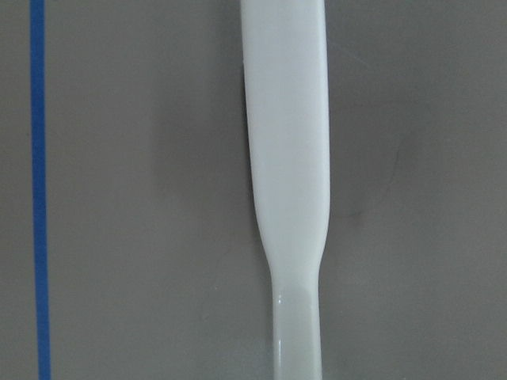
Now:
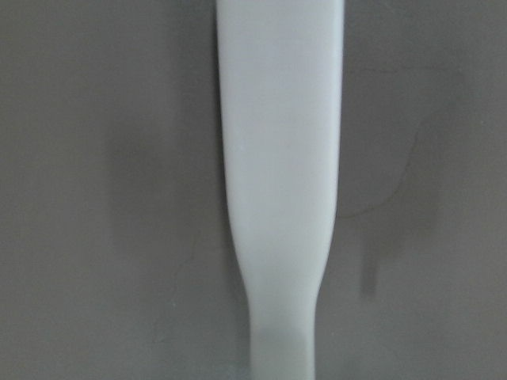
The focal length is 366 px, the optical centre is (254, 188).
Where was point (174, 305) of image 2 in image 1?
[216, 288]
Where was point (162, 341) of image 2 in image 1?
[207, 318]
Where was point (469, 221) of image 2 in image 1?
[445, 217]
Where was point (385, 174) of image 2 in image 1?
[375, 182]
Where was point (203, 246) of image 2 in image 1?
[238, 242]
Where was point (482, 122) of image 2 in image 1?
[448, 140]
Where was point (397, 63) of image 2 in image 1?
[378, 99]
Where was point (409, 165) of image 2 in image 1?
[393, 175]
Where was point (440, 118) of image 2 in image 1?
[414, 138]
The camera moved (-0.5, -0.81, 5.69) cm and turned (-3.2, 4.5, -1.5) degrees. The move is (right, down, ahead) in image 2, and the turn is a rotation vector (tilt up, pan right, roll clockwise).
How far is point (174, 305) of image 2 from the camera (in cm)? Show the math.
Match in image 1: (216, 288)
Lens distortion: small
With the camera's turn undone = (216, 288) rotated by (3.2, -4.5, 1.5) degrees = (185, 266)
Shift in y = 266 − 305 = -39 px
Pixels from centre = 266 − 188 = 78 px
Depth = (focal length × move down − pixels from centre × move ahead) ÷ shift = (366 × (-0.81) − 78 × 5.69) ÷ (-39) = (-296.46 − 443.82) ÷ (-39) = -740.28 ÷ (-39) = 19.0 cm
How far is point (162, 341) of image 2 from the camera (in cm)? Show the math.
Match in image 1: (207, 318)
Lens distortion: small
With the camera's turn undone = (207, 318) rotated by (3.2, -4.5, 1.5) degrees = (175, 295)
Shift in y = 295 − 341 = -46 px
Pixels from centre = 295 − 188 = 107 px
Depth = (focal length × move down − pixels from centre × move ahead) ÷ shift = (366 × (-0.81) − 107 × 5.69) ÷ (-46) = (-296.46 − 608.83) ÷ (-46) = -905.29 ÷ (-46) = 19.7 cm
